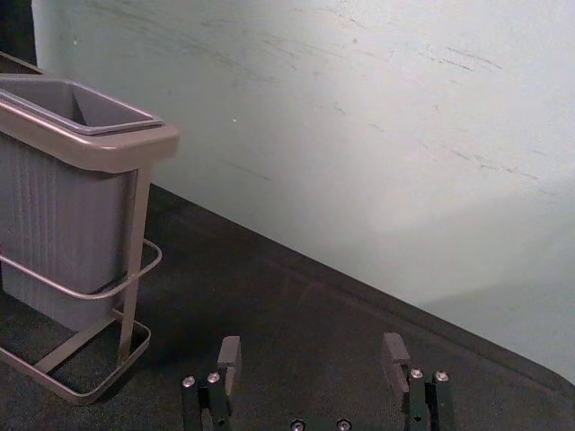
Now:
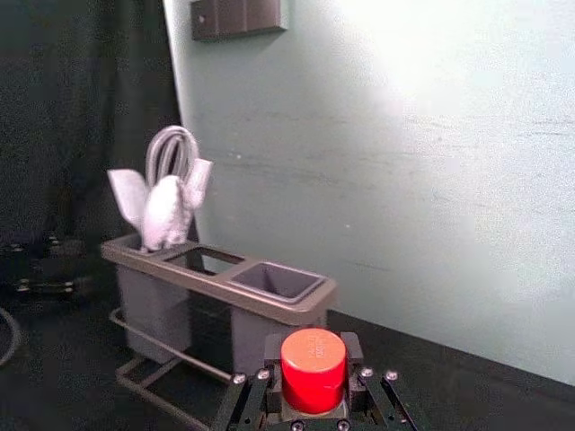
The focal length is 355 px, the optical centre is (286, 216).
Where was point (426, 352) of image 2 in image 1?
[286, 260]
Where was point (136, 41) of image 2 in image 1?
out of view
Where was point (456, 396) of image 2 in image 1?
[307, 306]
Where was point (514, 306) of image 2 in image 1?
[376, 233]
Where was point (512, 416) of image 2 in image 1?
[355, 328]
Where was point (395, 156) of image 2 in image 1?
[304, 49]
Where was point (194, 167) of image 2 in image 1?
out of view
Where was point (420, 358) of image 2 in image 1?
[278, 265]
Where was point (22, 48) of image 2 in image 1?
out of view
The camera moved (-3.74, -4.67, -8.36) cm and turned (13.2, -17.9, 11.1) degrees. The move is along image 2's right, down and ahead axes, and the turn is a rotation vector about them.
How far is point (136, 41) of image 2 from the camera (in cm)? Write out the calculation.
Match in image 1: out of view, so can't triangulate
Depth ≈ 86.0 cm
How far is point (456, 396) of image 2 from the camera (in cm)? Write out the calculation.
Match in image 1: (307, 306)
Lens distortion: small
With the camera's turn undone = (307, 306) rotated by (-13.2, 17.9, -11.1) degrees = (462, 393)
Parallax in x = 462 − 456 = 6 px, too small to triangulate
Depth ≈ 38.0 cm
